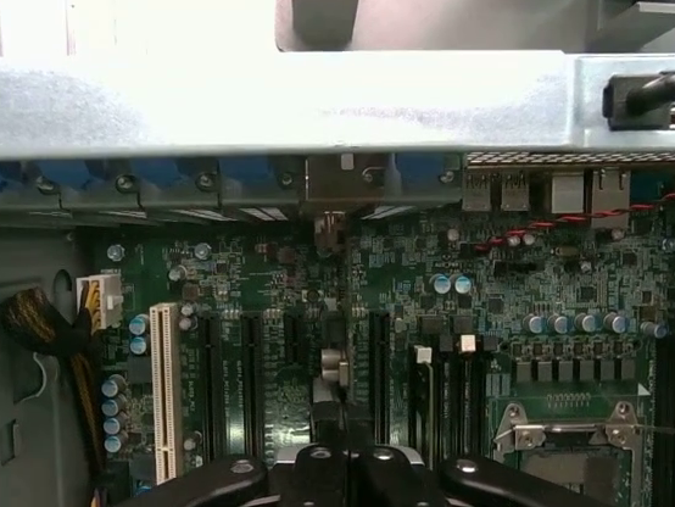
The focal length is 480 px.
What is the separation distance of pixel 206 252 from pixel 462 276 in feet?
0.41

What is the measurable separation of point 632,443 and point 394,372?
127 millimetres

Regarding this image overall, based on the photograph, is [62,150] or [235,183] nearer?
[62,150]

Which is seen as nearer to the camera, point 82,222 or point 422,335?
point 82,222

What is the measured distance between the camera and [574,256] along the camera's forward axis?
239 mm

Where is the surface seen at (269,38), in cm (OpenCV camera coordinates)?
(-3.4, -10.9, 24.5)

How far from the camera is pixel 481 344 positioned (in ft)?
0.73

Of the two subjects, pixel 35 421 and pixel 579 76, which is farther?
pixel 35 421

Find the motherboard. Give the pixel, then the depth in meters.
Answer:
[542, 276], 0.239 meters

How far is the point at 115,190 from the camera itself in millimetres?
120

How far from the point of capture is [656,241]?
242mm

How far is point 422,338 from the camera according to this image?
0.23m

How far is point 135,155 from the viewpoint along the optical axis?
0.08 metres

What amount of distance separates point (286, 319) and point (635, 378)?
178 mm

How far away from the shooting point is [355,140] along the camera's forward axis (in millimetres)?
83

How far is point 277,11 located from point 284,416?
20.3 cm

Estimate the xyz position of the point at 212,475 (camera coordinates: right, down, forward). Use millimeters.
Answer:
(-26, 46, 96)

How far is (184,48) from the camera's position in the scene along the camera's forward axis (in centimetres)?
24.3
